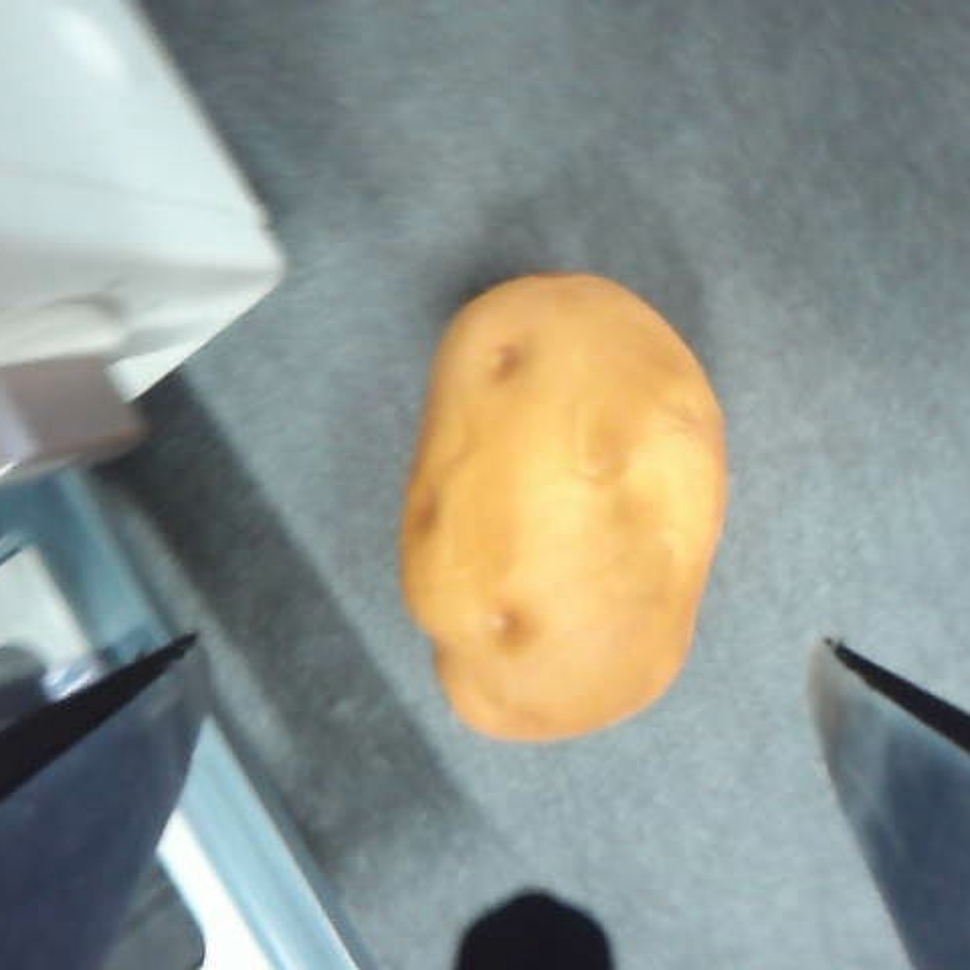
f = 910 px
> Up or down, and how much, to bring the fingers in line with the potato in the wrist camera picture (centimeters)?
up: 1.0
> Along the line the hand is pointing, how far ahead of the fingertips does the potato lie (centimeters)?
3.5
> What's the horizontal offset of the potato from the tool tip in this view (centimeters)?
right: 0.7
